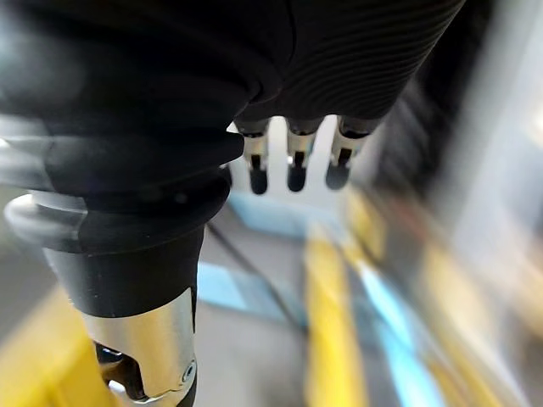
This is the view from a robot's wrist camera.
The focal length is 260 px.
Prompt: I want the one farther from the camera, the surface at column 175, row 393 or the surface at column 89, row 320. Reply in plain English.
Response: Measured from the camera, the farther of the surface at column 175, row 393 and the surface at column 89, row 320 is the surface at column 175, row 393.

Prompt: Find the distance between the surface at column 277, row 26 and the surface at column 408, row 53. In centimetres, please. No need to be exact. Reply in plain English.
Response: Measured in 3D, the distance from the surface at column 277, row 26 to the surface at column 408, row 53 is 3cm.

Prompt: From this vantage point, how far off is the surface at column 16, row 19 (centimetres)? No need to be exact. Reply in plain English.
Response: Measured from the camera, the surface at column 16, row 19 is 4cm away.

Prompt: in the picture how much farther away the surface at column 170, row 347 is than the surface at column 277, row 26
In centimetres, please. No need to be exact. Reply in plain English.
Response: The surface at column 170, row 347 is more remote from the camera than the surface at column 277, row 26 by 3cm.

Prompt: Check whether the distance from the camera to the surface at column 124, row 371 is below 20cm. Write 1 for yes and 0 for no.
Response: 1

